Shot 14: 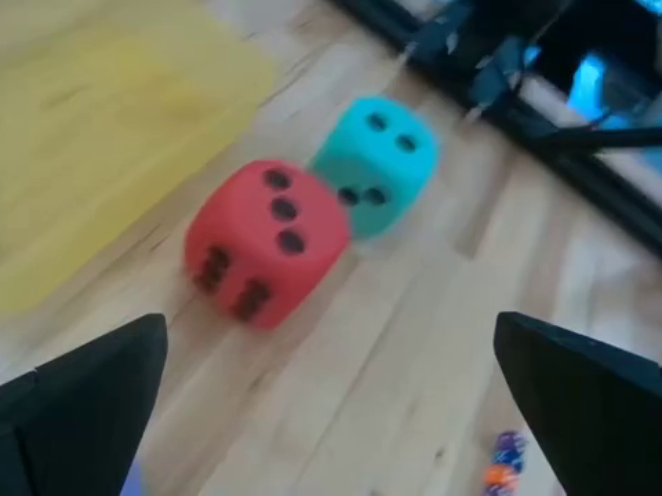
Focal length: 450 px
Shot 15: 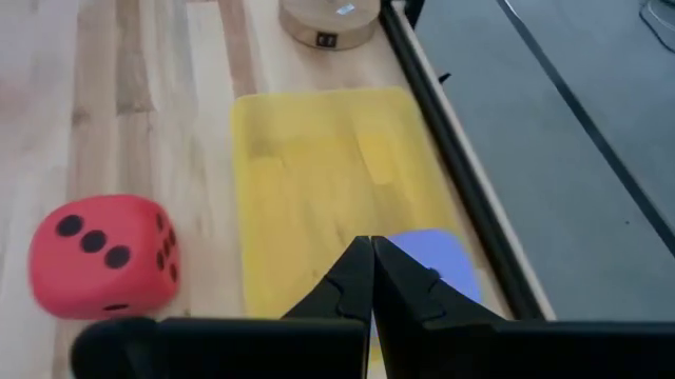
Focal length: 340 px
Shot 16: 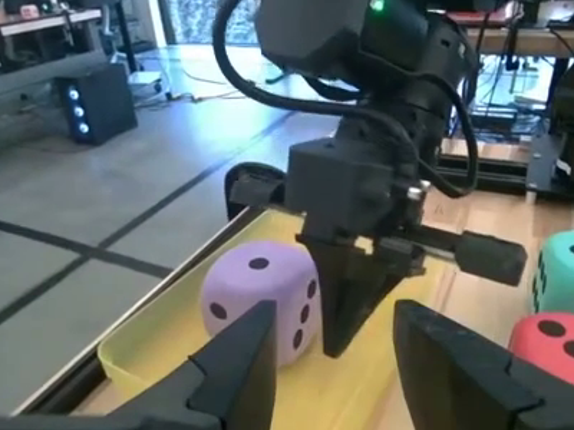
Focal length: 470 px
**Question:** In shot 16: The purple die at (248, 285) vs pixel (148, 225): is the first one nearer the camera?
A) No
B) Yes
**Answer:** B

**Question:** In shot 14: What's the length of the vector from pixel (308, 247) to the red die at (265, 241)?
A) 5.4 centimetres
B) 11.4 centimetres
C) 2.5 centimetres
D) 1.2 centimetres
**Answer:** C

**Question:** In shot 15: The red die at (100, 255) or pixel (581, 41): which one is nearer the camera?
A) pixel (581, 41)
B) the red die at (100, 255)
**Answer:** B

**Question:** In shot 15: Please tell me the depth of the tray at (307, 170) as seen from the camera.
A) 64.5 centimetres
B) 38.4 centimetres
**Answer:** B

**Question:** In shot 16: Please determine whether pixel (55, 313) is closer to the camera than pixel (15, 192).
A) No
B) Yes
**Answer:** B

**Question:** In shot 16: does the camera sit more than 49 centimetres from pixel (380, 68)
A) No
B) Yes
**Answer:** A

